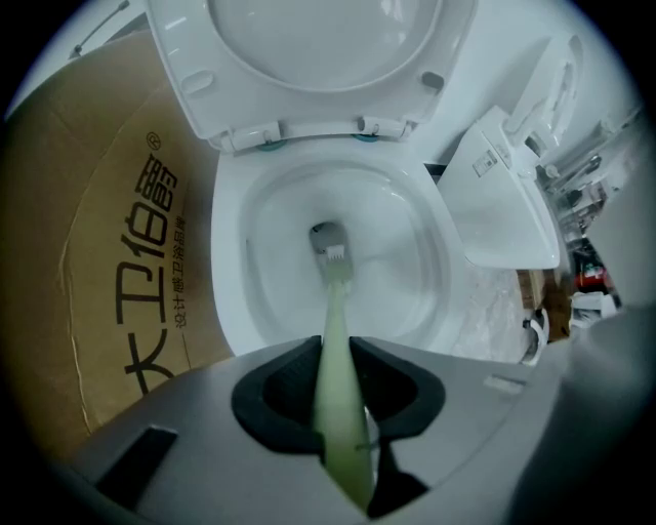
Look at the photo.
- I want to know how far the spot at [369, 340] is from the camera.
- 10cm
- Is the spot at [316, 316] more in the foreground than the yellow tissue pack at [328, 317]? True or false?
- not in the image
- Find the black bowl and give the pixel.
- black bowl not visible
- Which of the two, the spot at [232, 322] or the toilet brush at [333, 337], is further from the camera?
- the spot at [232, 322]
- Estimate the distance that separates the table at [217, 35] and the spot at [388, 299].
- not in frame
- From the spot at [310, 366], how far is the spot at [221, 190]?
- 24cm
